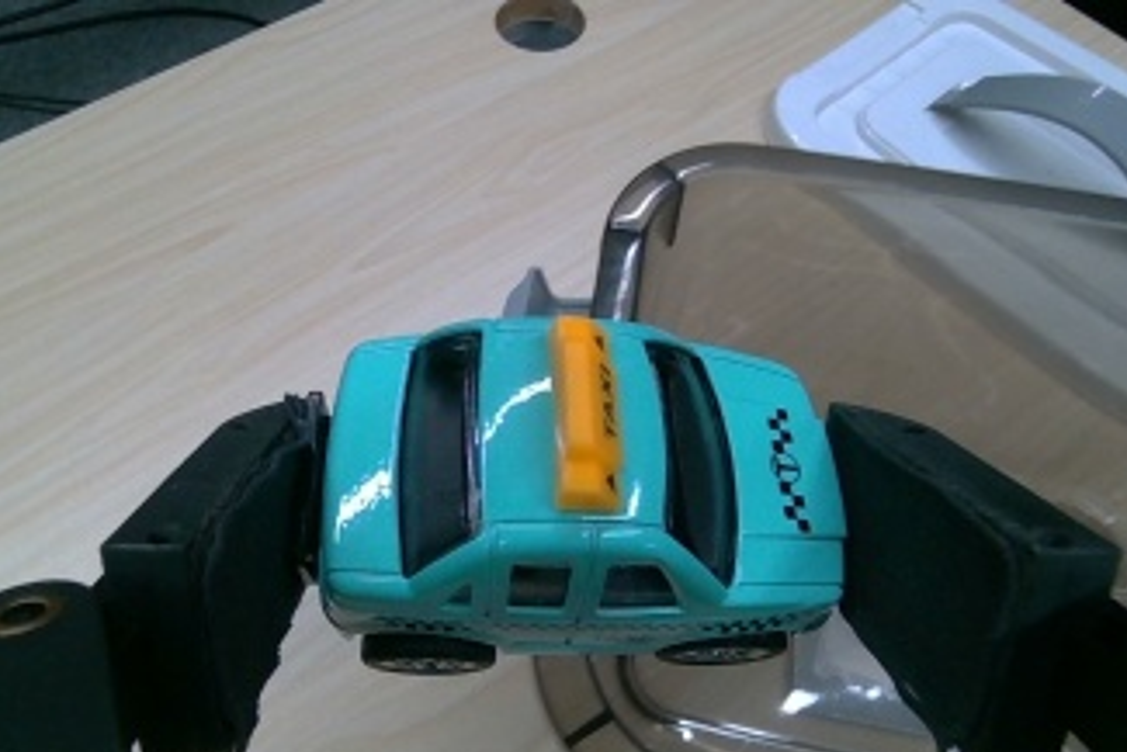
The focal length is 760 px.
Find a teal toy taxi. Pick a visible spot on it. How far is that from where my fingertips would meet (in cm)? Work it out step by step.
Where the fingertips would meet: at (570, 466), depth: about 11.4 cm
Teal toy taxi: at (577, 497), depth: about 7.2 cm
Ahead = object depth - fingertip depth = 7.2 - 11.4 = -4.2 cm
Right of the fingertips: about -0.3 cm
Down from the fingertips: about 0.0 cm
Total distance = sqrt(ahead^2 + right^2 + down^2) = sqrt((-4.2)^2 + (-0.3)^2 + 0.0^2) = 4.2 cm
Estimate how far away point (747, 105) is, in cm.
38.5
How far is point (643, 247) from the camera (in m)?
0.184
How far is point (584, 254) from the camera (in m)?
0.343
